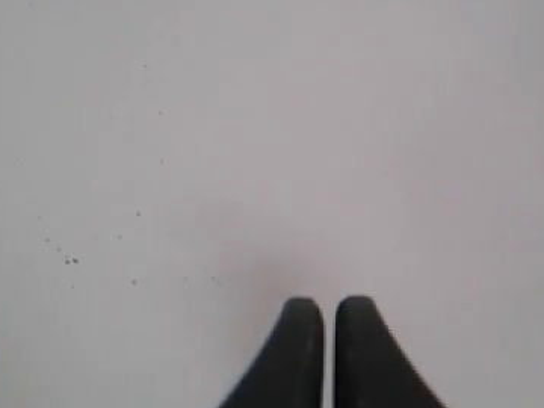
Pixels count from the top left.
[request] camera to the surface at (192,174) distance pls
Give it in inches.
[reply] 29.3 inches
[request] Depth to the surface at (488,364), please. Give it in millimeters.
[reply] 676 millimeters
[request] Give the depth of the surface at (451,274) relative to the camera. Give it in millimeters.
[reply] 673 millimeters
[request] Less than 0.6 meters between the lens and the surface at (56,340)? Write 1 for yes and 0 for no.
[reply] 0
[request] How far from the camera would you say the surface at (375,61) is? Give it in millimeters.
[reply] 662 millimeters
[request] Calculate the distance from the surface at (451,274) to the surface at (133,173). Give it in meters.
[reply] 0.330 meters
